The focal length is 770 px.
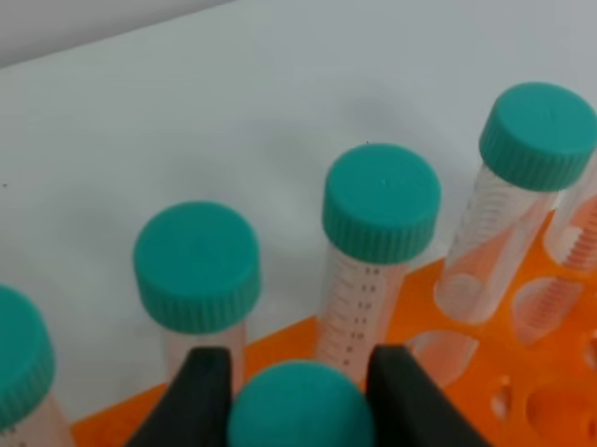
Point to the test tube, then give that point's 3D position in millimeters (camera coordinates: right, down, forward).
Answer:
(301, 437), at (0, 28, 102)

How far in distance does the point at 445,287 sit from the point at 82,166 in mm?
176

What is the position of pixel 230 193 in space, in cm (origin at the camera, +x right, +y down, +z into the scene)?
(-2.7, -1.2, 30.2)

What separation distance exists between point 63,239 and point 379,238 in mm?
176

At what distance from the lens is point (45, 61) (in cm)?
34.6

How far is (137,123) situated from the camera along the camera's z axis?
325 millimetres

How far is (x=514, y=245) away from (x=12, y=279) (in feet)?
0.573

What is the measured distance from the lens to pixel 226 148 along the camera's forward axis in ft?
1.043

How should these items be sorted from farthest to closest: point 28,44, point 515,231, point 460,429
point 28,44
point 515,231
point 460,429

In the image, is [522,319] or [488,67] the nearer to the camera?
[522,319]

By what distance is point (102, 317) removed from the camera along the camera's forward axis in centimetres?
26.1

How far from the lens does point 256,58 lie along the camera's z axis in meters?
0.357

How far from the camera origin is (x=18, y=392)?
112mm

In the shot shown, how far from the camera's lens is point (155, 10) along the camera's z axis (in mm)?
370

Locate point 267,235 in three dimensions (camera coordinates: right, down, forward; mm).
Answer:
(-11, 5, 289)

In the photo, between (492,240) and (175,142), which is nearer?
(492,240)

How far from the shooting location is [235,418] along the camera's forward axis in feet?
0.340

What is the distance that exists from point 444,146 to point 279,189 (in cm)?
7.4
